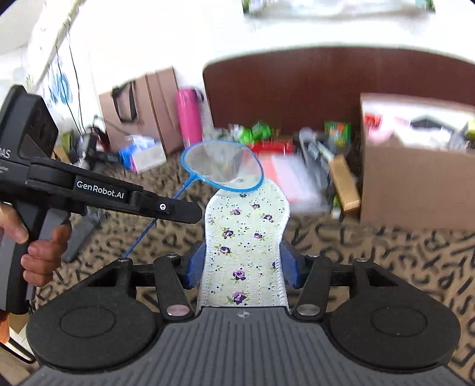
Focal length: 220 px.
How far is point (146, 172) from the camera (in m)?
0.57
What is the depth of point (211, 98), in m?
0.58
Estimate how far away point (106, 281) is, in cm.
6.8
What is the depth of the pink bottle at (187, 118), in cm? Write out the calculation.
Real span ~ 6.6 cm
Edges: (178, 118), (201, 118)
Span in the image = 201 - 178 = 23 px
Distance = focal length * real span / span in the image = 220 * 6.6 / 23 = 63.1 cm
